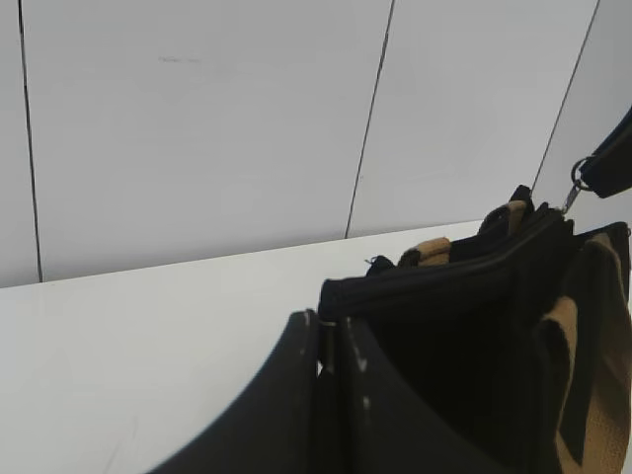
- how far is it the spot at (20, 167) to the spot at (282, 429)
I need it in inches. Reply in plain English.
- The Euclidean distance from the spot at (20, 167) to the spot at (282, 429) measures 18.6 inches.
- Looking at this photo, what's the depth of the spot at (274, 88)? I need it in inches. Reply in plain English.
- The spot at (274, 88) sits 21.5 inches from the camera.
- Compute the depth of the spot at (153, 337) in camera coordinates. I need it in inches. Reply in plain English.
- The camera sees the spot at (153, 337) at a depth of 16.8 inches.
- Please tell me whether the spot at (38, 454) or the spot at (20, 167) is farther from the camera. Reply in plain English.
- Comparing the spot at (20, 167) and the spot at (38, 454), the more distant object is the spot at (20, 167).
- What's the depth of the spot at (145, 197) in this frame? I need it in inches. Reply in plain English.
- The spot at (145, 197) lies at roughly 20.6 inches from the camera.
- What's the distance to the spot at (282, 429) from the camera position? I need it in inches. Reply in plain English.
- The range from the camera to the spot at (282, 429) is 2.8 inches.
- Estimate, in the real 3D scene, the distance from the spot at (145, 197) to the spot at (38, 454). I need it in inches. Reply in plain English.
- A string stretched from the spot at (145, 197) to the spot at (38, 454) would measure 10.8 inches.
